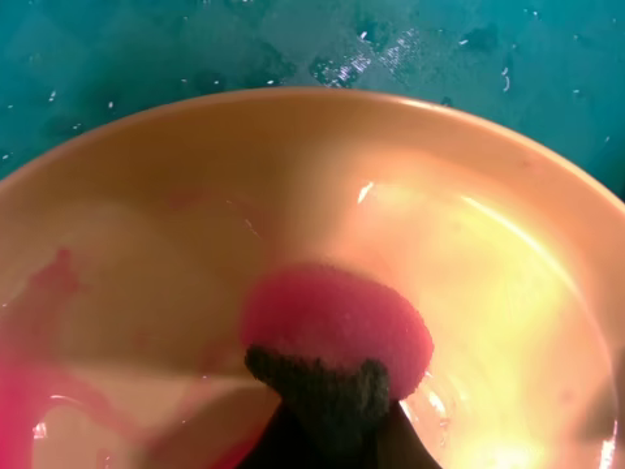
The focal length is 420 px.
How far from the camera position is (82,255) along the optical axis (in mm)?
87

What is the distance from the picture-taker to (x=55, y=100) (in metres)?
0.094

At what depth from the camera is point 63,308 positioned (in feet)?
0.291

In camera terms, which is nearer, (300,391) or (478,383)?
(300,391)

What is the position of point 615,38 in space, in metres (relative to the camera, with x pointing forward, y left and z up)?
(0.106, -0.080, 0.052)

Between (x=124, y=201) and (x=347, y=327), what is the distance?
0.050 metres

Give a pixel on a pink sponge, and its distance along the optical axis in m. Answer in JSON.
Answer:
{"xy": [336, 327], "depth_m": 0.083}

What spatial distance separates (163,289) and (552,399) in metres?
0.096

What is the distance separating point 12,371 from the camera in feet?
0.292

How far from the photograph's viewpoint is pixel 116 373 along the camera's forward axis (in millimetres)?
94

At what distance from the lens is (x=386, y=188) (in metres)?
0.087

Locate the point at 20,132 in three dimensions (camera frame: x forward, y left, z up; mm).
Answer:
(94, 63, 22)

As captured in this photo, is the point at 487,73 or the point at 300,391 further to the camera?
the point at 487,73

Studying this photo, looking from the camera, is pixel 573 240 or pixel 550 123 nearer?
pixel 573 240

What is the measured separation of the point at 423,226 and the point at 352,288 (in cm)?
2.0

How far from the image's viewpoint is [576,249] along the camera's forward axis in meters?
0.089

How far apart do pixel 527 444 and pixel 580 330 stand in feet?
0.108

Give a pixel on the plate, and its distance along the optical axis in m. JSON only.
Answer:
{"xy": [531, 262], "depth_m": 0.092}

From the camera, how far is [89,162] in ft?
0.258
